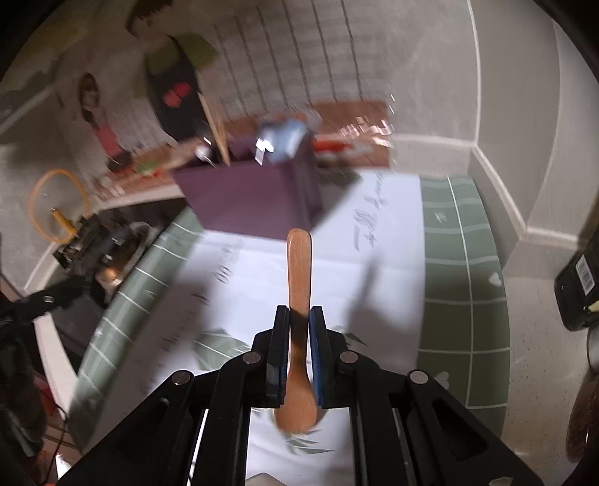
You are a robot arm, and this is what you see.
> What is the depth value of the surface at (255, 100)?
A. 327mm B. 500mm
A
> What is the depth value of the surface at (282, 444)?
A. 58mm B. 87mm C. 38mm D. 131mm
D
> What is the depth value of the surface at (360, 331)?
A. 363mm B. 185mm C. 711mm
B
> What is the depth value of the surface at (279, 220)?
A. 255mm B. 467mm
A
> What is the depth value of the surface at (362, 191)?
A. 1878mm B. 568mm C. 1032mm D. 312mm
D
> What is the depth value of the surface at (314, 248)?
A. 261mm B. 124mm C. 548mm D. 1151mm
A
